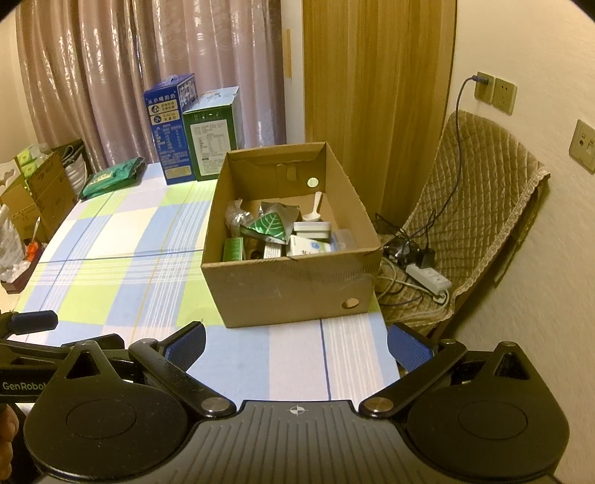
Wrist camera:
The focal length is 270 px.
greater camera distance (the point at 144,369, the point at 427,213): The point at 427,213
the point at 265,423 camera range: 2 in
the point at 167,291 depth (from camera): 17 in
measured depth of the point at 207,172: 27 in
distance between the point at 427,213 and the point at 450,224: 5 in
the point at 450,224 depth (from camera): 30 in
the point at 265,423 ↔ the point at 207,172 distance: 29 in
